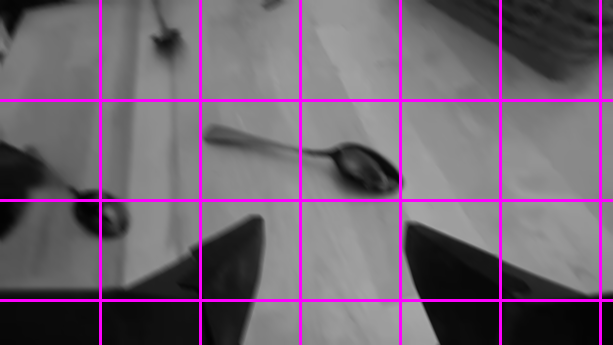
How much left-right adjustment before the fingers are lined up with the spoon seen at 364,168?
Around 37 mm to the right.

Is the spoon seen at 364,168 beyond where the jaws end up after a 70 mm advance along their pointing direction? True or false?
True.

